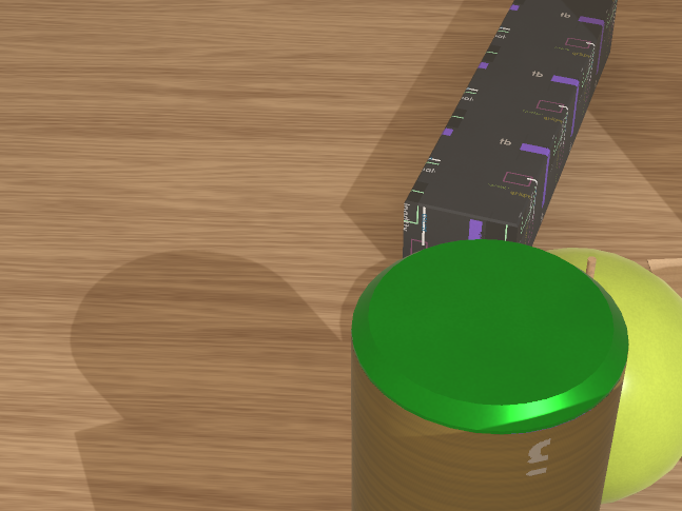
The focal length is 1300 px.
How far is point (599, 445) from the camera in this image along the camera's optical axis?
30.6 centimetres

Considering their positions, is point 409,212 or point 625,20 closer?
point 409,212

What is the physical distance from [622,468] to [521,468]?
0.10 metres

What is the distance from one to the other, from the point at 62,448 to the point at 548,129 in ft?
0.74

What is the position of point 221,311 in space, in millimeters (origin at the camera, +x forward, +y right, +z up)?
(492, -45, -21)

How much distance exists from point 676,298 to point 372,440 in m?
0.13

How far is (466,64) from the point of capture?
62.5 centimetres

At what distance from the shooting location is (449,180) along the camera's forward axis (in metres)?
0.49

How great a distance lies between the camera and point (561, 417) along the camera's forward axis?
288 mm

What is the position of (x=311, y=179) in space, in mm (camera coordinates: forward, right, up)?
(555, -13, 32)

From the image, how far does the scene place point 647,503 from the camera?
0.42 metres

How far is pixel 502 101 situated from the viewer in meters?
0.53

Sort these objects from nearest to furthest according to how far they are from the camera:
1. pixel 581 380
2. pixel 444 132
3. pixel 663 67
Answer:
pixel 581 380 → pixel 444 132 → pixel 663 67

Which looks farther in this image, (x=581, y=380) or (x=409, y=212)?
(x=409, y=212)

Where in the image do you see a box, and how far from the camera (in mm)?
(515, 118), 524 mm

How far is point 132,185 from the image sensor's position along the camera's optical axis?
55.3cm

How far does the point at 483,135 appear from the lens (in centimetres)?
51.5

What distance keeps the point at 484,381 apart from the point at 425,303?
0.03 meters
